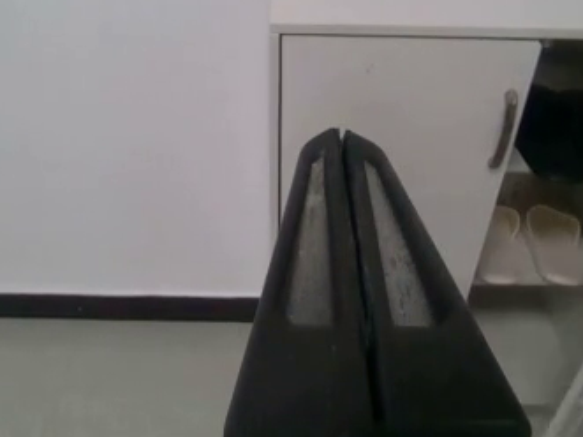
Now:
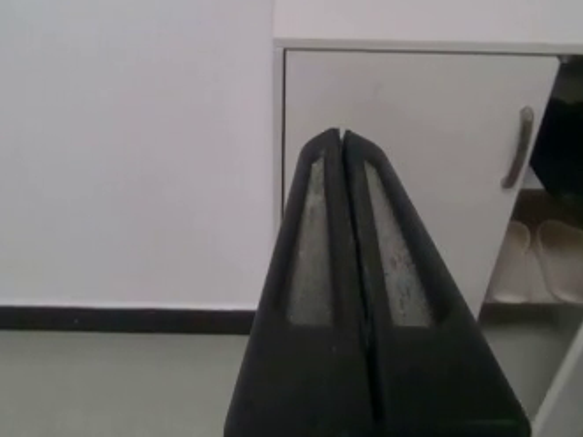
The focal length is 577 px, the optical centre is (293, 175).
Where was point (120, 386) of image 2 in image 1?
[122, 372]
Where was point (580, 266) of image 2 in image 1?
[569, 250]
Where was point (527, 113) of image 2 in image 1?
[511, 96]
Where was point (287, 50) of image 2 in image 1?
[283, 35]
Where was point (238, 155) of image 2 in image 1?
[237, 144]
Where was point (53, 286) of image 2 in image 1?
[56, 274]
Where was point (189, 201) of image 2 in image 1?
[189, 189]
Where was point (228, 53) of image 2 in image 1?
[226, 44]
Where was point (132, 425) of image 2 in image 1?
[134, 409]
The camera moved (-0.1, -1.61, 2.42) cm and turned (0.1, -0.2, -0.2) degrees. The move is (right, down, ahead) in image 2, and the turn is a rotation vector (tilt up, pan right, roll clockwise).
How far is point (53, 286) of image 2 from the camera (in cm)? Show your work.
Same point in image 1: (56, 274)
Lens distortion: small
With the camera's turn undone = (56, 274) rotated by (-0.1, 0.2, 0.2) degrees = (58, 274)
Shift in y = 274 - 286 = -12 px
Pixels from centre = 274 - 175 = 99 px
Depth = (focal length * move down - pixels from centre * move ahead) / shift = (577 * (-1.61) - 99 * 2.42) / (-12) = (-928.97 - 239.58) / (-12) = -1168.55 / (-12) = 97.4 cm
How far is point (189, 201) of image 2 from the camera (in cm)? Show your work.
Same point in image 1: (189, 189)
Lens distortion: small
With the camera's turn undone = (189, 189) rotated by (-0.1, 0.2, 0.2) degrees = (191, 190)
Shift in y = 190 - 201 = -11 px
Pixels from centre = 190 - 175 = 15 px
Depth = (focal length * move down - pixels from centre * move ahead) / shift = (577 * (-1.61) - 15 * 2.42) / (-11) = (-928.97 - 36.3) / (-11) = -965.27 / (-11) = 87.8 cm
